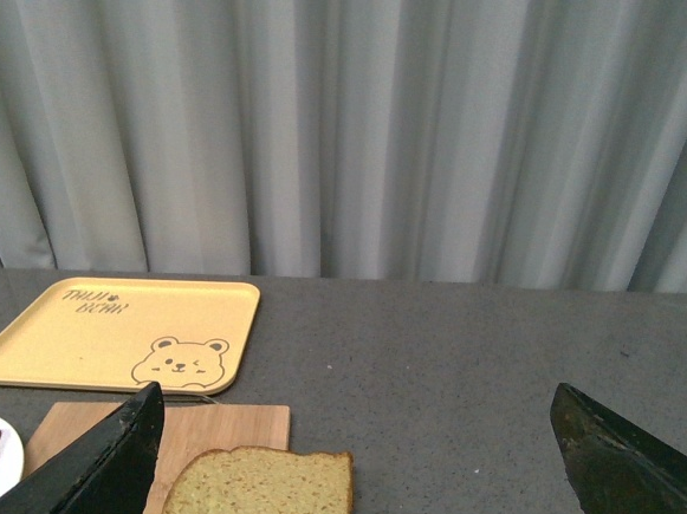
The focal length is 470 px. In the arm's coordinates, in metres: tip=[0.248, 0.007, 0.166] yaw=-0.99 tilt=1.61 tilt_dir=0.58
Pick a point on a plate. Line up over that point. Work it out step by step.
Plate: pixel (7, 457)
Going straight down, the gripper lands: below the picture
Gap right in the picture ≈ -0.274 m
Gap up in the picture ≈ 0.209 m
Picture right, in the arm's axes = (cos(yaw), sin(yaw)) = (cos(-0.99), sin(-0.99)) = (0.549, -0.836)
Picture up, in the arm's axes = (-sin(yaw), cos(yaw)) = (0.836, 0.549)
Move = gap right × picture right + gap up × picture up = -0.274 × (0.549, -0.836) + 0.209 × (0.836, 0.549) = (0.024, 0.344) m
Goal = tip + move = (0.248, 0.007) + (0.024, 0.344) = (0.272, 0.351) m
Distance to move = √(0.024² + 0.344²) = 0.345 m
Lined up before moving (within 0.02 m)? 0.345 ≥ 0.02, so no
